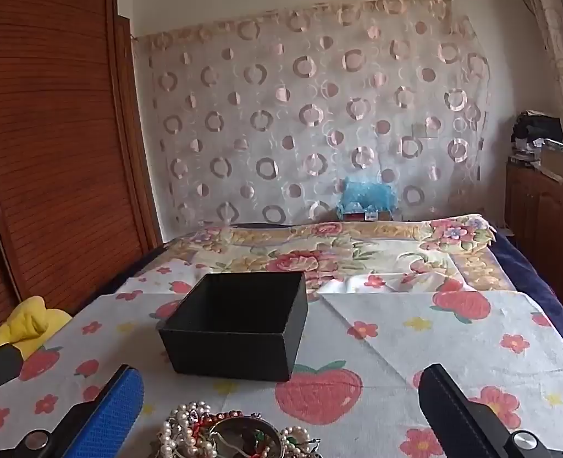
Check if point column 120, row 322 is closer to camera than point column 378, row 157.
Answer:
yes
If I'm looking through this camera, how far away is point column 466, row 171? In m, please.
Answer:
~1.95 m
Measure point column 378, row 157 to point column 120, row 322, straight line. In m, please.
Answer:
~1.97 m
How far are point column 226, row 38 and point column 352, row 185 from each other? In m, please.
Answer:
~1.32 m
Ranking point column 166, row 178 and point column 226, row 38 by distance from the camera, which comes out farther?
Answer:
point column 166, row 178
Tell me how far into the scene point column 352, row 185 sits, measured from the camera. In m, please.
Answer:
~2.18 m
